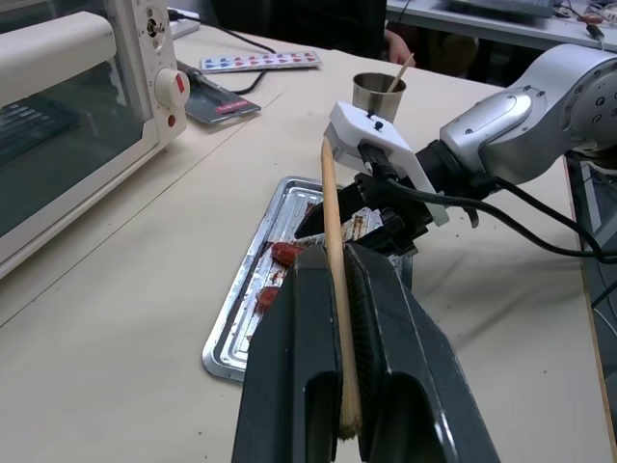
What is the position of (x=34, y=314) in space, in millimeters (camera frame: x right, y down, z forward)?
(-200, 59, 276)

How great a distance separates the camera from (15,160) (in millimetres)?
263

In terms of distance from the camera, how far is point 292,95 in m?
0.579

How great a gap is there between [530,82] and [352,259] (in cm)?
26.3

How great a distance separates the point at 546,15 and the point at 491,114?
1140 mm

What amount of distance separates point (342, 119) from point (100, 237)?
23.5cm

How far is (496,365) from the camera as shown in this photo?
10.40 inches

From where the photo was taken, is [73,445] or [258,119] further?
[258,119]

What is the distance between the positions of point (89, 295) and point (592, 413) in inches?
14.24

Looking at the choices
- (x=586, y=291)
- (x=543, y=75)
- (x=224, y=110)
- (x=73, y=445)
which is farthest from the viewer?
(x=224, y=110)

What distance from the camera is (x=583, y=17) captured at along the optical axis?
1.135m

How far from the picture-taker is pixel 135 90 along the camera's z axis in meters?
0.349

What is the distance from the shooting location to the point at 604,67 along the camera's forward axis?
0.794ft

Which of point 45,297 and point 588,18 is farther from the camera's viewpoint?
point 588,18

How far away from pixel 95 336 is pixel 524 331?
0.314 meters

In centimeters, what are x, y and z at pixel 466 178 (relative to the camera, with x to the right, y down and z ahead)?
(11.8, -4.1, 28.1)

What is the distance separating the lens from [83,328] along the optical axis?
0.270 m

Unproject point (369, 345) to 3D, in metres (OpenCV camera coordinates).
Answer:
(0.011, 0.019, 0.065)

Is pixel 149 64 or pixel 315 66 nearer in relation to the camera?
pixel 149 64

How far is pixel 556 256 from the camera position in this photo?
34.5 cm

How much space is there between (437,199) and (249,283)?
15.6 centimetres

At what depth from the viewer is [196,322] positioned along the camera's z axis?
0.907 feet

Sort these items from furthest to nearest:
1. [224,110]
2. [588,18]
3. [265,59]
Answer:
1. [588,18]
2. [265,59]
3. [224,110]
